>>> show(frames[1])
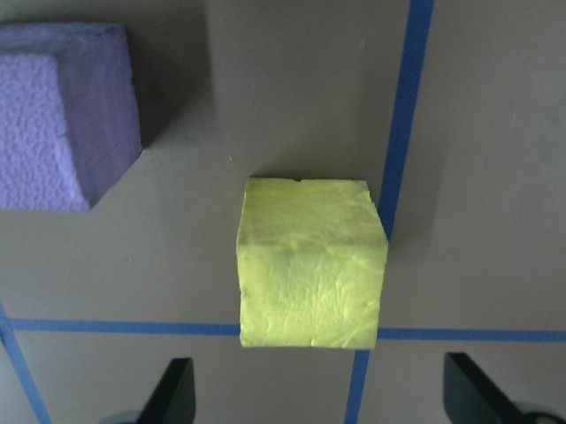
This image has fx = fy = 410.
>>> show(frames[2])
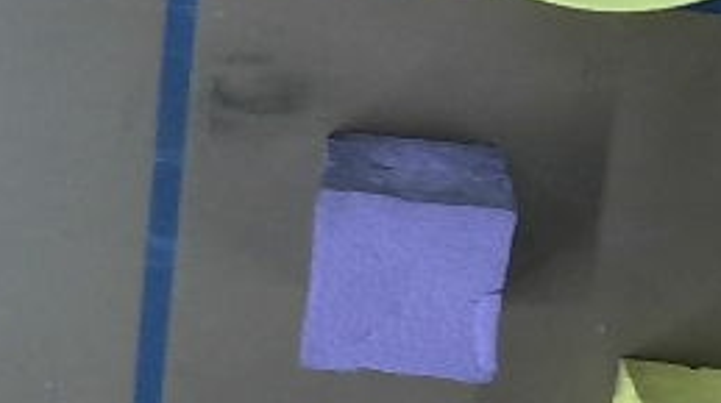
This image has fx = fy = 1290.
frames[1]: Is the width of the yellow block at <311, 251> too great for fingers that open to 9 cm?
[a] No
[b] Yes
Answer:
a
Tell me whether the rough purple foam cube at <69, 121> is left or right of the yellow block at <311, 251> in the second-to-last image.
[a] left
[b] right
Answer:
a
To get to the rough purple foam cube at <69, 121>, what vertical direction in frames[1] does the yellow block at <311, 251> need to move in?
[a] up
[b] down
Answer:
a
